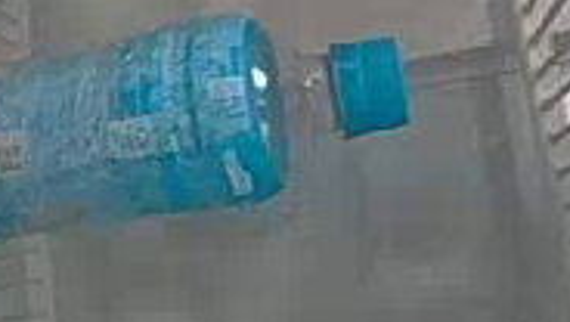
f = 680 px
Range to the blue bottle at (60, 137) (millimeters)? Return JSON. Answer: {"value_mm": 210}
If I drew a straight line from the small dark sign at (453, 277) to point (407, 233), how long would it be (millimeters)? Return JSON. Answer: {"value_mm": null}
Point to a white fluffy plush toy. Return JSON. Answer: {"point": null}
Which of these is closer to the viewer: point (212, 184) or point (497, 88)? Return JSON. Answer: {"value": "point (212, 184)"}
